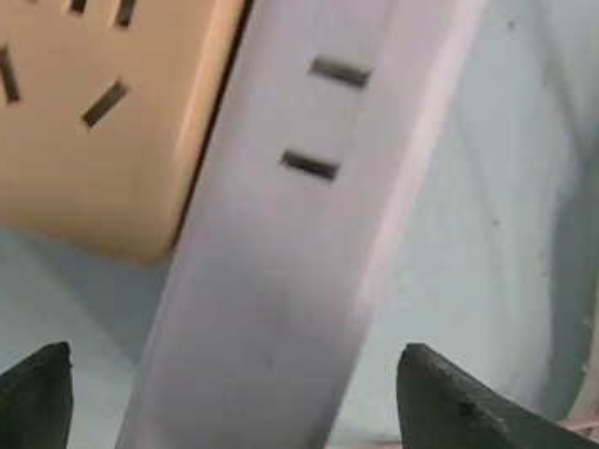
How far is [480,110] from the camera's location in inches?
7.95

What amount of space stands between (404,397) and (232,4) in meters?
0.08

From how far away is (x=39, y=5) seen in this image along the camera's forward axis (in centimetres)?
9.7

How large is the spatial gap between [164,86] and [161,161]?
1.0cm

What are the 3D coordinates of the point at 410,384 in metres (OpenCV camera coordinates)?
(0.020, 0.030, 0.134)

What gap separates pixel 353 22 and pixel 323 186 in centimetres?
2.2

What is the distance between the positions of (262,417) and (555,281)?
0.474ft

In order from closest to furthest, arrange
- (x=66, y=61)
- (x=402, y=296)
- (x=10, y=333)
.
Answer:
1. (x=66, y=61)
2. (x=10, y=333)
3. (x=402, y=296)

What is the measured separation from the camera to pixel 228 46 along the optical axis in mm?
102

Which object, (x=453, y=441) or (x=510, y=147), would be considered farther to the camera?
(x=510, y=147)

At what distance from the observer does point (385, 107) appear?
101 millimetres

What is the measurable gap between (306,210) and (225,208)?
11 mm

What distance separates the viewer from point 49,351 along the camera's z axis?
13.2 centimetres

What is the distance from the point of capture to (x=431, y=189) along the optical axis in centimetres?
20.1

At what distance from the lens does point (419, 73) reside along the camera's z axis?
3.96 inches

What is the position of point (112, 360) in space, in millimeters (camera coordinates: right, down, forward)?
(-47, 34, 176)

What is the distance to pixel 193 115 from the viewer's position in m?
0.10

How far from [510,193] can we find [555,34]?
0.04 metres

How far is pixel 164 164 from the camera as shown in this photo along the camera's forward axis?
0.328ft

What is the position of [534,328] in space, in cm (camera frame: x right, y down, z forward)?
(7.0, 3.2, 22.3)

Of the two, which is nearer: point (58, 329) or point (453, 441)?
point (453, 441)

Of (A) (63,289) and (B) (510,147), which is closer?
(A) (63,289)

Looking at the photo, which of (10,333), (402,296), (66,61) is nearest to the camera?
(66,61)
